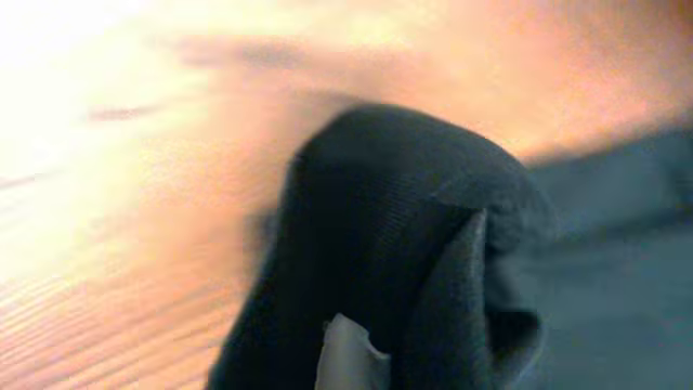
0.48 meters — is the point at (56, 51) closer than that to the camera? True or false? True.
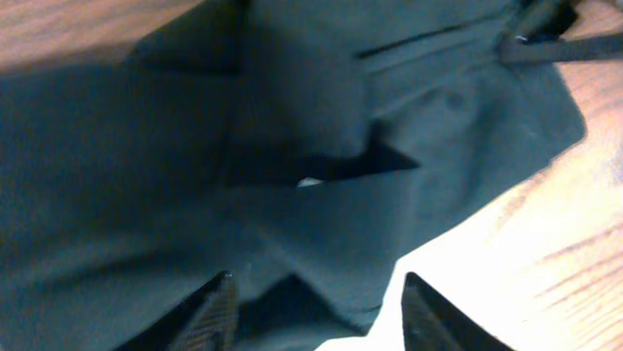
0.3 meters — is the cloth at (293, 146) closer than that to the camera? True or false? True.
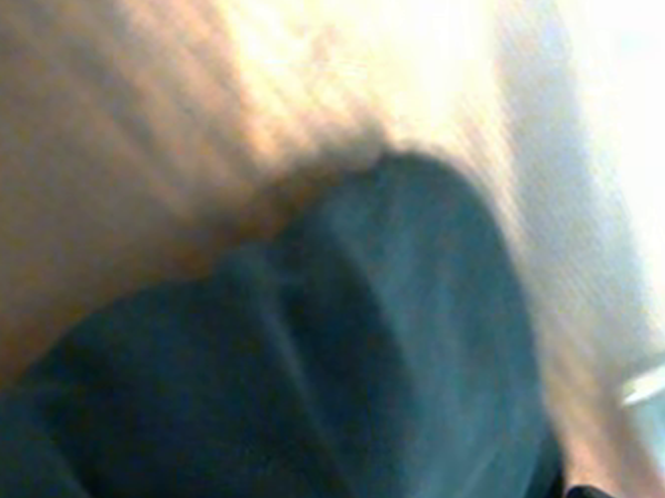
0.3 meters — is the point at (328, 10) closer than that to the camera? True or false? True.
